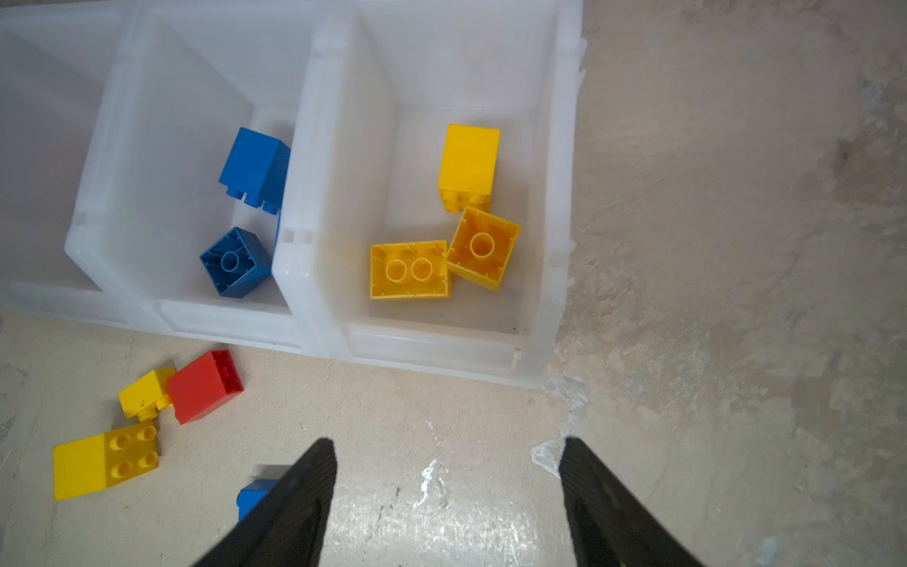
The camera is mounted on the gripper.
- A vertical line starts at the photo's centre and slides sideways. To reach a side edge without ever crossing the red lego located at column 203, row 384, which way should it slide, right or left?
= right
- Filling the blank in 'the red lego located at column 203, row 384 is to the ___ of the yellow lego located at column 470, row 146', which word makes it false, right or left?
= right
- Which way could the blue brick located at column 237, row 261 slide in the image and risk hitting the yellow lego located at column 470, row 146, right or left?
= right
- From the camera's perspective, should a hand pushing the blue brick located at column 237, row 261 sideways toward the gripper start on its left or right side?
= left
